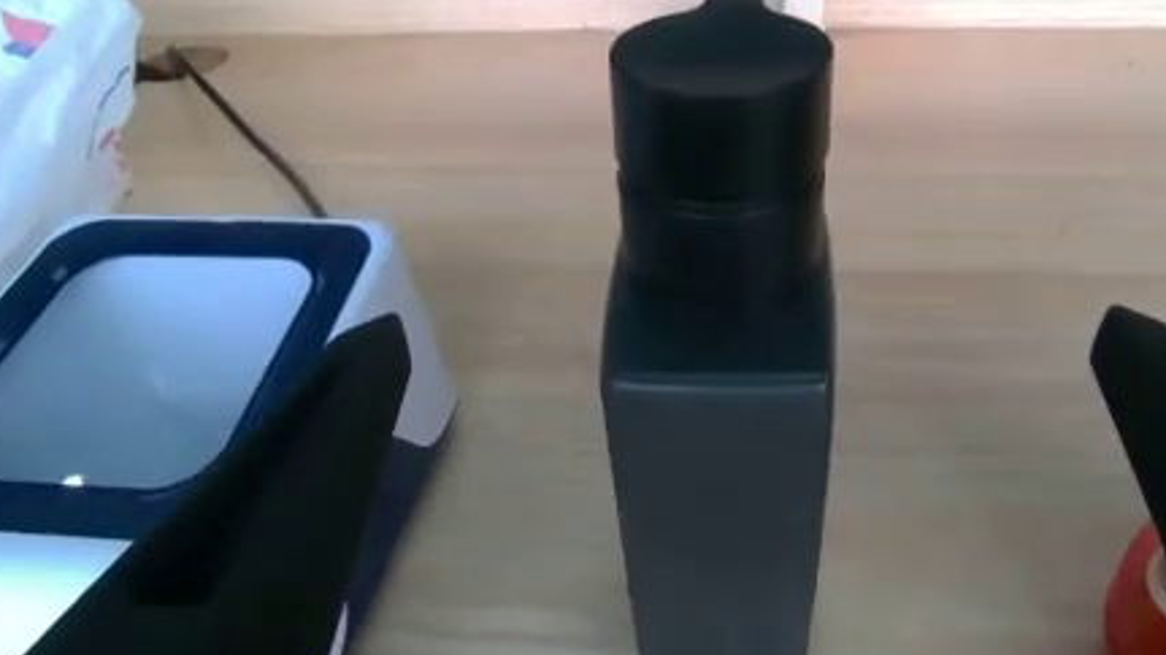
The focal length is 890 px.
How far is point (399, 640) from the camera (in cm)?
20.8
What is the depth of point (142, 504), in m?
0.163
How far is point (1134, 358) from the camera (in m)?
0.112
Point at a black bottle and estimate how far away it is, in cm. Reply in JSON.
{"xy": [715, 372], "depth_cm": 12.0}
